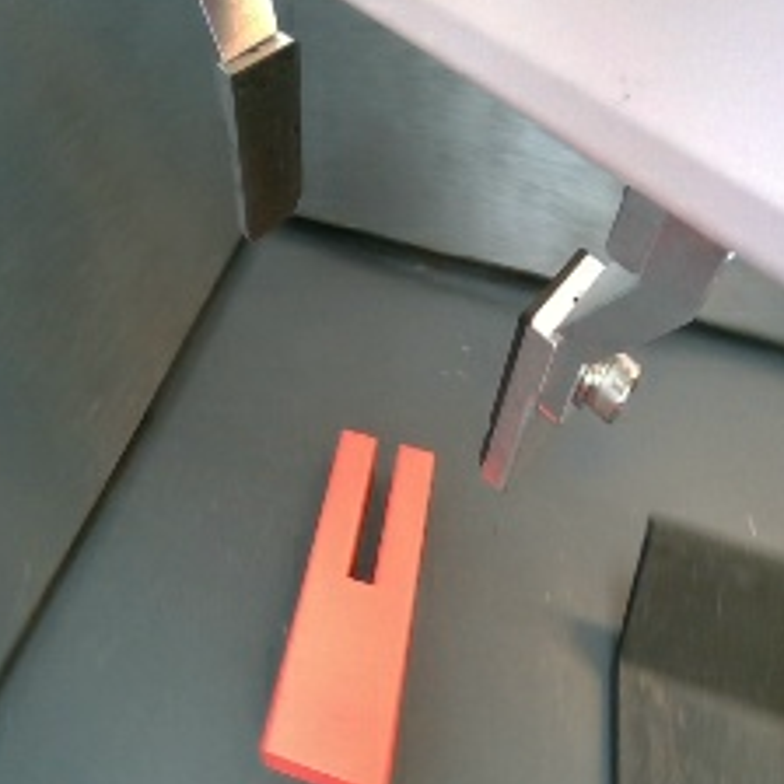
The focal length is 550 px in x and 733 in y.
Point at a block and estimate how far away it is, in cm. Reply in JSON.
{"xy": [355, 610], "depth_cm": 19.3}
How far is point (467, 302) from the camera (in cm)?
29.2
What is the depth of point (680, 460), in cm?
24.2
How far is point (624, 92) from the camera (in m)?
0.064
